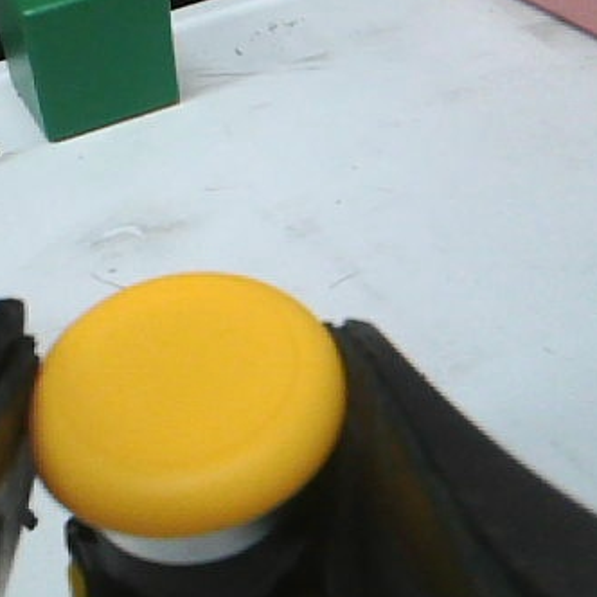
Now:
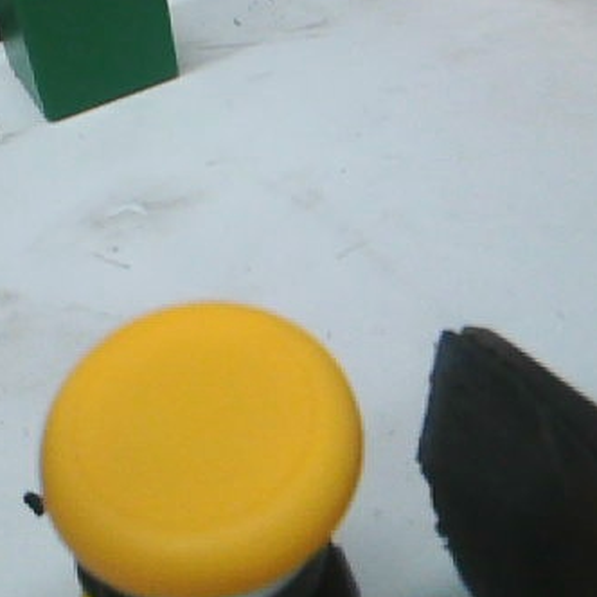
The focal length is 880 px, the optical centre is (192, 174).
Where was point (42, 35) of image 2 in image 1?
[48, 58]
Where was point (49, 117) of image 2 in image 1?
[50, 138]
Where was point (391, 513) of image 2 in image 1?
hidden
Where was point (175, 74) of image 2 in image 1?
[176, 100]
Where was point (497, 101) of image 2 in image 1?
[490, 140]
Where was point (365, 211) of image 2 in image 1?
[359, 242]
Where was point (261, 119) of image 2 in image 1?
[259, 148]
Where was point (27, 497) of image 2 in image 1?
hidden
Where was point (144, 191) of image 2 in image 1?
[142, 214]
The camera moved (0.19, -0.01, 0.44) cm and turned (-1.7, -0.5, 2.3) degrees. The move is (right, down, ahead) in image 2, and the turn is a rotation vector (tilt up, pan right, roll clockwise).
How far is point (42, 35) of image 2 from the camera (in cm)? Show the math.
In image 1: (48, 58)
Lens distortion: small
With the camera's turn undone = (48, 58) rotated by (1.7, 0.5, -2.3) degrees = (50, 37)
Parallax in x = 50 - 42 = 8 px, too small to triangulate
Estimated depth ≈ 27.3 cm
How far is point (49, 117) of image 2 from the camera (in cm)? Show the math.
In image 1: (50, 138)
Lens distortion: small
With the camera's turn undone = (50, 138) rotated by (1.7, 0.5, -2.3) degrees = (56, 117)
Parallax in x = 56 - 49 = 7 px, too small to triangulate
Estimated depth ≈ 28.9 cm
